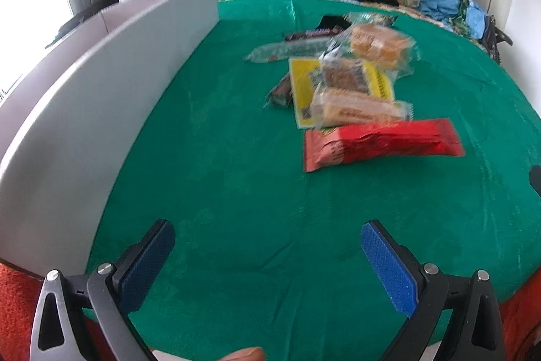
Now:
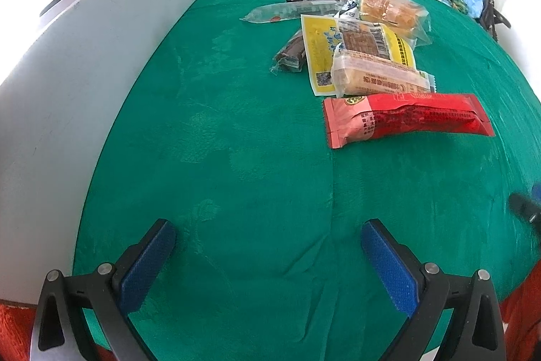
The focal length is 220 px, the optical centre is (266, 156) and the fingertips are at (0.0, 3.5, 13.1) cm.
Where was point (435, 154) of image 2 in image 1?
[405, 174]
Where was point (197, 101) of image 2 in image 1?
[201, 130]
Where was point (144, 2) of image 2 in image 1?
[160, 41]
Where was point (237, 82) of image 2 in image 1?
[235, 116]
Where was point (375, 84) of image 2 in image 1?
[350, 116]
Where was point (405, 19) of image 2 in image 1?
[389, 53]
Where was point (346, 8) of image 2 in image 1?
[331, 48]
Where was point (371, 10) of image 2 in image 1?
[357, 46]
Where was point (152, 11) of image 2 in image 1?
[167, 48]
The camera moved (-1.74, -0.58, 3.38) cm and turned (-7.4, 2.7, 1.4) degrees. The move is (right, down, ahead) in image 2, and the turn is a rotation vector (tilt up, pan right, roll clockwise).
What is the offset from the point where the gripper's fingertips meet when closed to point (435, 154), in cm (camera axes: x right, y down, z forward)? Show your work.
Same point in image 1: (405, 174)
Lens distortion: too large to triangulate
Estimated depth ≈ 12.8 cm
Right of the camera ≈ 12.5 cm
Down from the camera ≈ -0.1 cm
From the fingertips = (right, down, depth) - fingertips = (12.5, -0.1, 12.8) - (0.0, 3.5, 13.1) = (12.5, -3.6, -0.3) cm
Between the fingers? no
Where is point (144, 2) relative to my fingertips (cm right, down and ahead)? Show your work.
Same point in image 1: (160, 41)
Lens distortion: too large to triangulate
Estimated depth ≈ 14.9 cm
Right of the camera ≈ -11.9 cm
Down from the camera ≈ -15.0 cm
From the fingertips = (right, down, depth) - fingertips = (-11.9, -15.0, 14.9) - (0.0, 3.5, 13.1) = (-11.9, -18.5, 1.8) cm
Between the fingers? no
